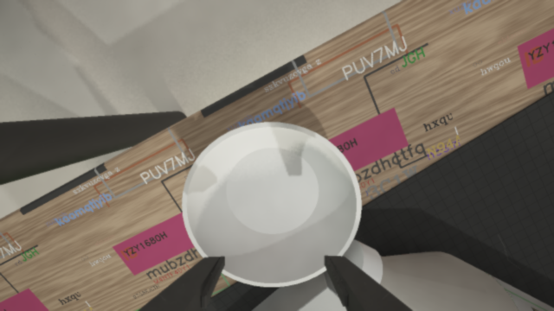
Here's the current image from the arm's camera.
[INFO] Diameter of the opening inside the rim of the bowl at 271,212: 3.9 inches
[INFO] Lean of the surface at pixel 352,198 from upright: 13°
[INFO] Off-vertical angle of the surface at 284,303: 0°
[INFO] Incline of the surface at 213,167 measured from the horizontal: 56°
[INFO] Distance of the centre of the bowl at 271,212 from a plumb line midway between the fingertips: 0.5 inches
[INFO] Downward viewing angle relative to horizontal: 77°
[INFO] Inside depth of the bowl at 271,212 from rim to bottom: 1.1 inches
